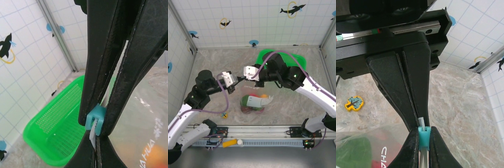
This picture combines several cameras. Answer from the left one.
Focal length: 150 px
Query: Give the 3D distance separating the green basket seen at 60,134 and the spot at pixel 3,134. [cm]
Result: 26.0 cm.
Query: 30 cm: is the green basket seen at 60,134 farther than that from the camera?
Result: Yes.
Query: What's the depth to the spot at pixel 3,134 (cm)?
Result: 64.2 cm.
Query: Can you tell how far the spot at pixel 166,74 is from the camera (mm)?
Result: 622 mm.
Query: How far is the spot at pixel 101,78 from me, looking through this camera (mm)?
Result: 69 mm.
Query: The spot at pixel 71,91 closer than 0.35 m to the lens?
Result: No.
